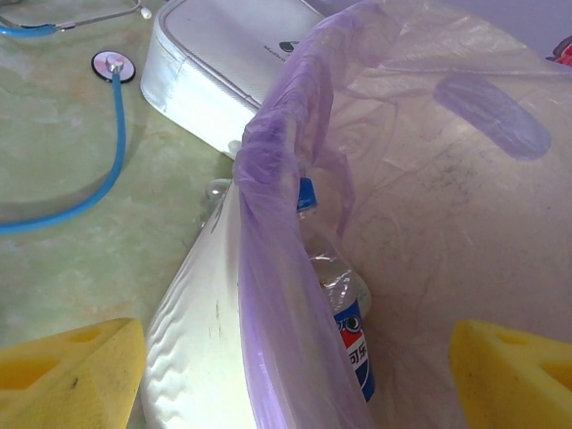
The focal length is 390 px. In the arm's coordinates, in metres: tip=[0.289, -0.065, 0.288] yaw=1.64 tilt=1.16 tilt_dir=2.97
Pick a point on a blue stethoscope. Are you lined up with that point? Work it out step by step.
Blue stethoscope: pixel (112, 66)
Going straight down, the gripper lands at: (127, 400)
Offset right in the picture: about -0.099 m
Offset up in the picture: about 0.322 m
Picture right, in the arm's axes = (cos(yaw), sin(yaw)) = (cos(1.64), sin(1.64)) = (-0.069, 0.998)
Picture up, in the arm's axes = (-sin(yaw), cos(yaw)) = (-0.998, -0.069)
Move = offset right * picture right + offset up * picture up = -0.099 * (-0.069, 0.998) + 0.322 * (-0.998, -0.069) = (-0.315, -0.121) m
Target = tip + move = (0.289, -0.065) + (-0.315, -0.121) = (-0.026, -0.186) m
Distance to move = sqrt((-0.315)^2 + (-0.121)^2) = 0.337 m
Lined up (within 0.02 m)? 0.337 >= 0.02, so no
